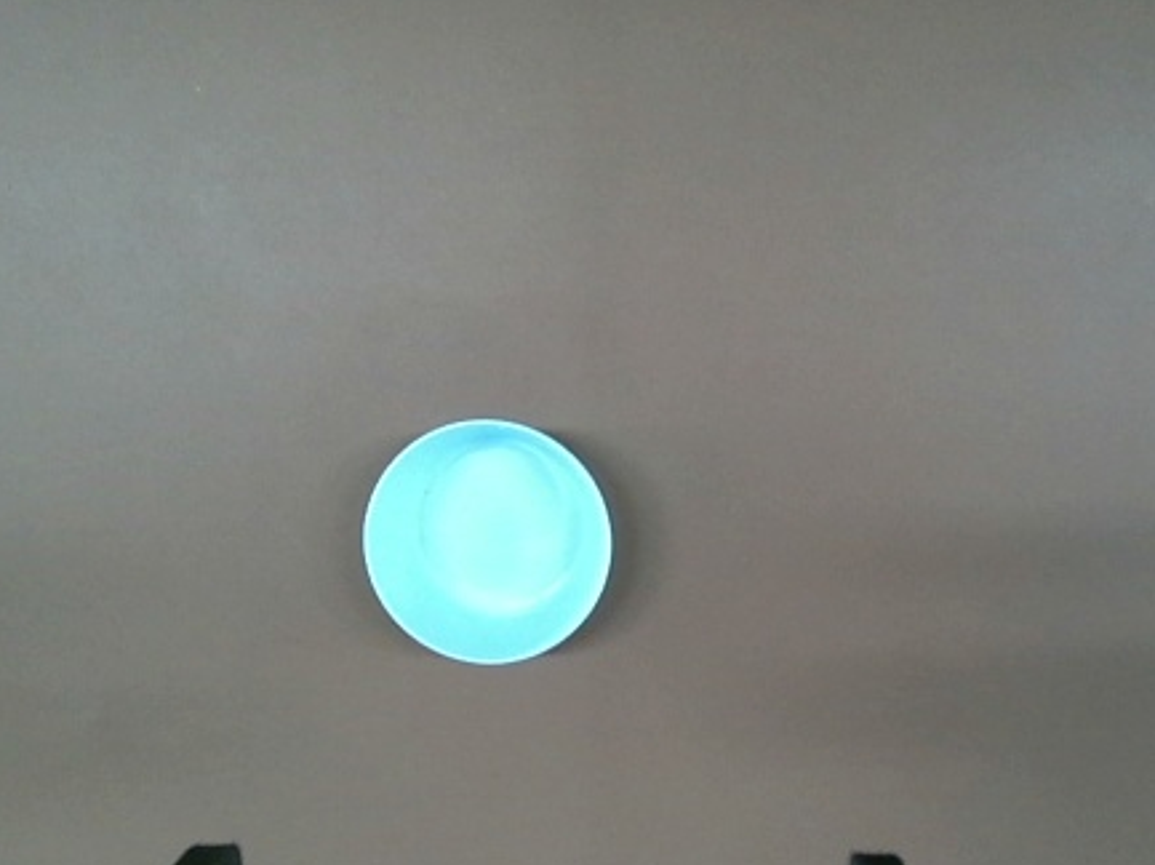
What would you say the width of the light blue bowl at (x=489, y=521) is? Round it. Answer in a sentence.

Edge to edge, the light blue bowl at (x=489, y=521) spans 0.12 metres.

